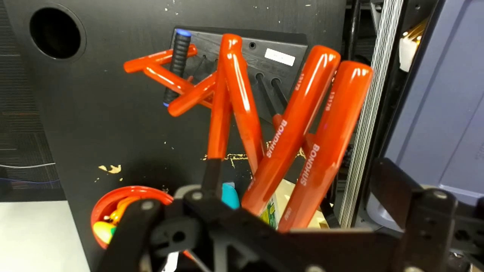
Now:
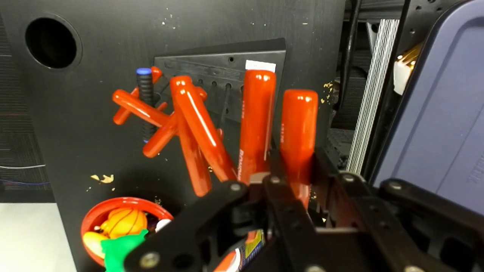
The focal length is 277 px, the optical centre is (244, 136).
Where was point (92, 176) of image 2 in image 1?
[100, 167]
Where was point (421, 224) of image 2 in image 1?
on the gripper
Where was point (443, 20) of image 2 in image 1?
out of view
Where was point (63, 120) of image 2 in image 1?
[69, 111]
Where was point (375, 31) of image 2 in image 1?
[379, 11]
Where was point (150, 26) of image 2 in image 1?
[153, 13]
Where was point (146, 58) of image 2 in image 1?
[150, 46]
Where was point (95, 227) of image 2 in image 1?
[104, 217]
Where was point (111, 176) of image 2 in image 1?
[118, 166]
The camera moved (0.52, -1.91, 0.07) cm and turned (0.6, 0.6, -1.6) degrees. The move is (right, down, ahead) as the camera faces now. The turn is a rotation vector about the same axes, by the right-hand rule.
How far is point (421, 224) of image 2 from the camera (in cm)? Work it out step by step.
Same point in image 1: it moves with the camera, so can't triangulate
Depth by eye ≈ 11.0 cm
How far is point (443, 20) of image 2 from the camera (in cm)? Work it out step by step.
Same point in image 1: out of view, so can't triangulate
Depth by eye ≈ 28.6 cm
